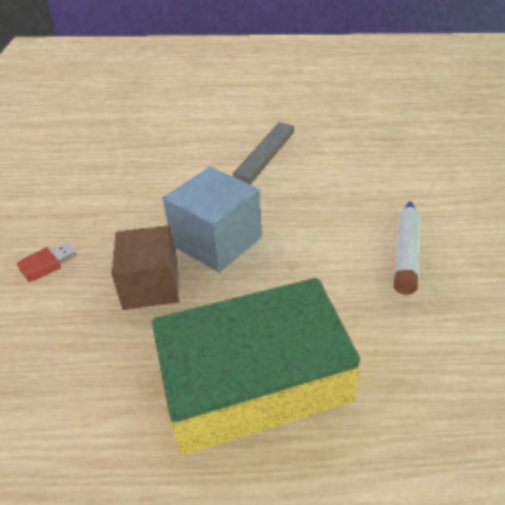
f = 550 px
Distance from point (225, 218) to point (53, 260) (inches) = 4
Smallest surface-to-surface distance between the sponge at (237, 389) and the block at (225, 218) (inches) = 2
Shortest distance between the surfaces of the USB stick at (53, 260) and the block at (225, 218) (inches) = 2
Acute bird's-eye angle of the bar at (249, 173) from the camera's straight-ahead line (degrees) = 29
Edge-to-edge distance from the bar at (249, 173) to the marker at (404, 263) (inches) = 4
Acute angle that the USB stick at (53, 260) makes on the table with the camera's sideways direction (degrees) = 39
